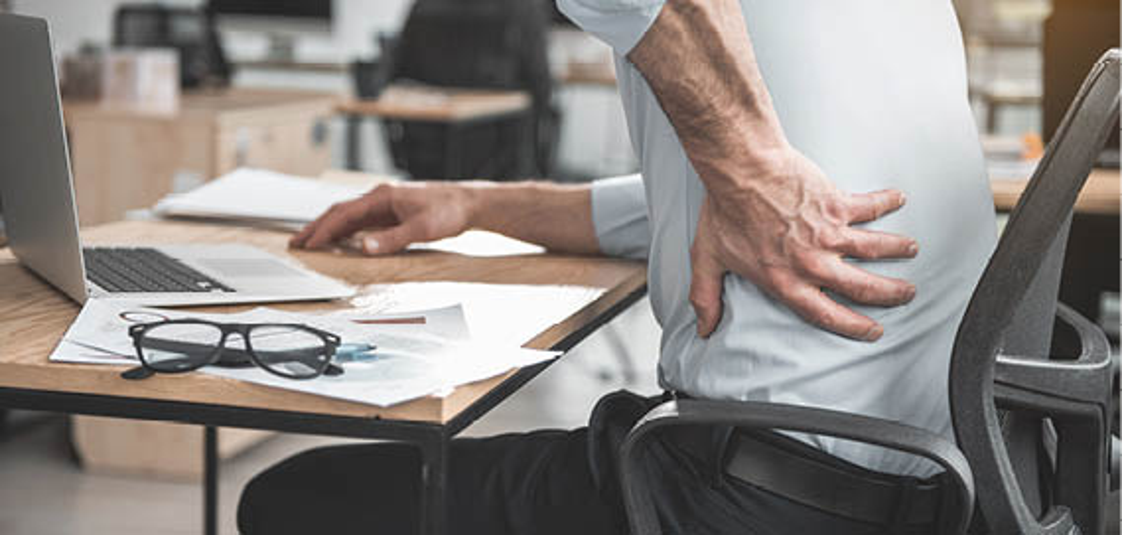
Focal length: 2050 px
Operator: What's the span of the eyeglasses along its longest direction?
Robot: 0.13 m
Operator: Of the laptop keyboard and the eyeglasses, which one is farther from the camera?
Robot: The laptop keyboard
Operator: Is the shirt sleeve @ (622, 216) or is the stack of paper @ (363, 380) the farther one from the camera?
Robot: The shirt sleeve
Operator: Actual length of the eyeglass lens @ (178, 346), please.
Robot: 0.05 m
